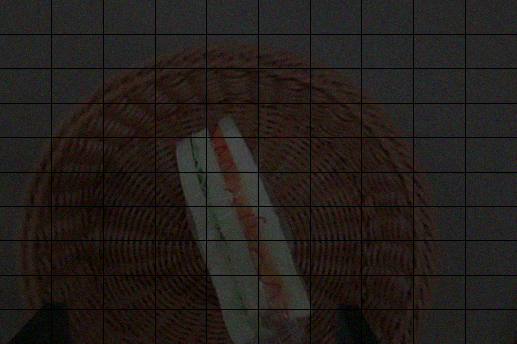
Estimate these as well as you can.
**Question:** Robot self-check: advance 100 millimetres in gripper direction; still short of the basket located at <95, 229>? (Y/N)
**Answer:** Y

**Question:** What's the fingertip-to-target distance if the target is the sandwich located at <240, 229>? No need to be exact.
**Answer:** 106 millimetres

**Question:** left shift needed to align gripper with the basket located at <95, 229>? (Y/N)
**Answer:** Y

